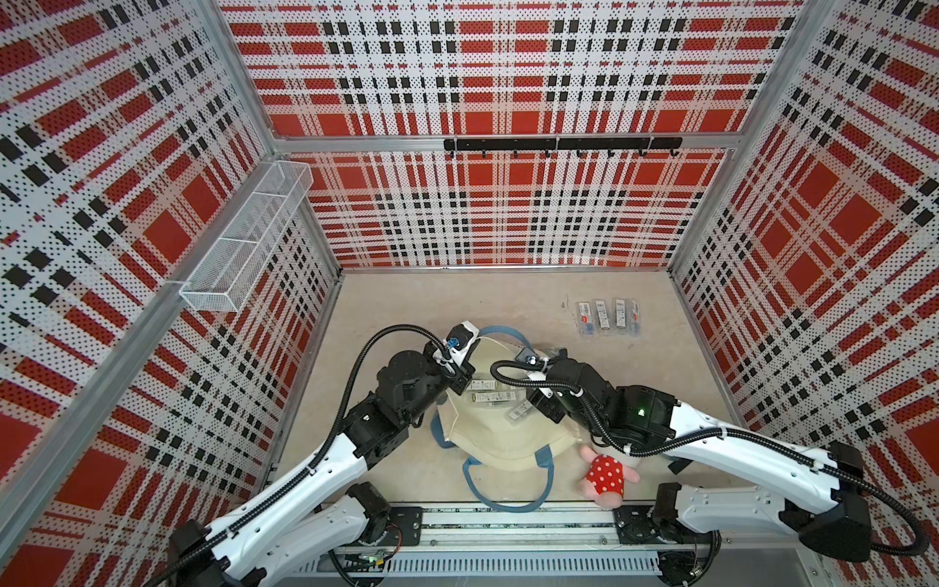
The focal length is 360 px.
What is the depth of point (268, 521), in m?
0.428
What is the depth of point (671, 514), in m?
0.633
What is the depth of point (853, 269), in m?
0.658
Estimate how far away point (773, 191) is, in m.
0.843
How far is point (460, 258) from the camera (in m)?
1.278
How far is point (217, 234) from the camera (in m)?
0.713
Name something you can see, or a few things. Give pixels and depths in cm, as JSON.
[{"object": "white wire mesh basket", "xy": [223, 281], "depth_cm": 69.4}, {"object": "pink plush toy red dress", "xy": [606, 480], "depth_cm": 75.2}]
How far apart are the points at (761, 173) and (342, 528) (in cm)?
117.6
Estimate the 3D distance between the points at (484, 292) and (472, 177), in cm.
36.0
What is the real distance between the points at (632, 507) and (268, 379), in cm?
91.0
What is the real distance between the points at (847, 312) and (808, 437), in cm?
28.1
